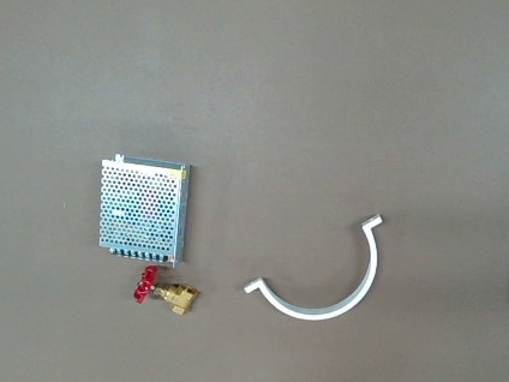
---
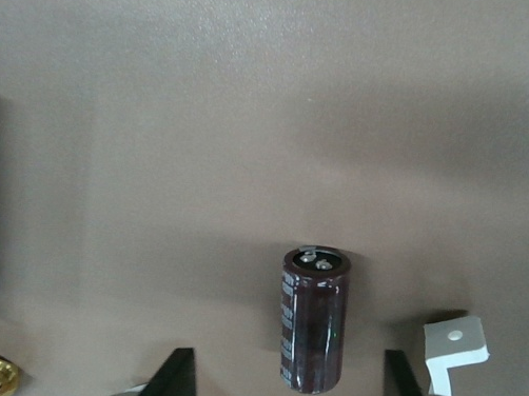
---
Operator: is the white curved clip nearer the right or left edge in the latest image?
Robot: right
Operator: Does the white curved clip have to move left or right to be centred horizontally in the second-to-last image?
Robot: left
